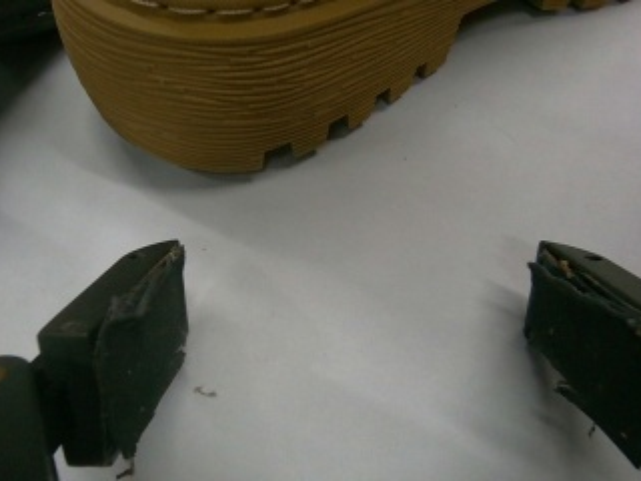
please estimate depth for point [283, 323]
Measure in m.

About 0.103 metres.

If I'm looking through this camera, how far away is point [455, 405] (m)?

The depth is 0.094 metres.

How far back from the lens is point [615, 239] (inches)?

Roughly 4.5 inches.

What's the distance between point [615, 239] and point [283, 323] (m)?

approx 0.090 metres

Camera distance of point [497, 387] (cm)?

Depth: 9.6 centimetres.

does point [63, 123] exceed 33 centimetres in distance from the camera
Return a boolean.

False

